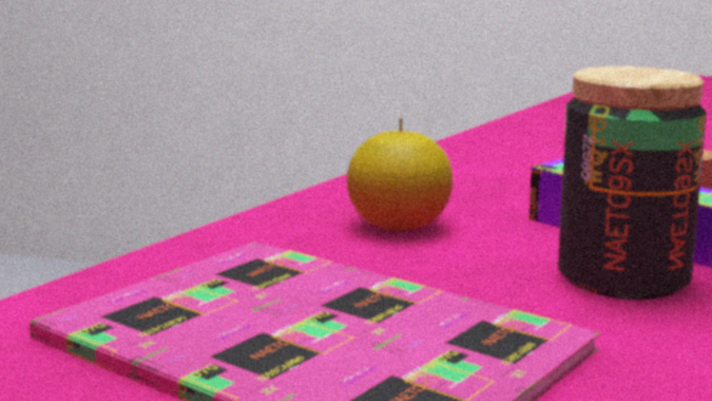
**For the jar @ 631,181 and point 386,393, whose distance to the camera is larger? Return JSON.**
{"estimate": "jar @ 631,181"}

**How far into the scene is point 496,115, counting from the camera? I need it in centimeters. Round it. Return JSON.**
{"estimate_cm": 259}

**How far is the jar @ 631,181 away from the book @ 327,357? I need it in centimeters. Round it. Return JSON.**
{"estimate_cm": 20}

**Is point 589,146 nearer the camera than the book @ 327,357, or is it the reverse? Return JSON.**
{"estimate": "book @ 327,357"}

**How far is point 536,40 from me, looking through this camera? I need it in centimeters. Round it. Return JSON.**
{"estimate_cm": 251}

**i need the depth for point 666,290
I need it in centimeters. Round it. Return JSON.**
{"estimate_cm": 56}

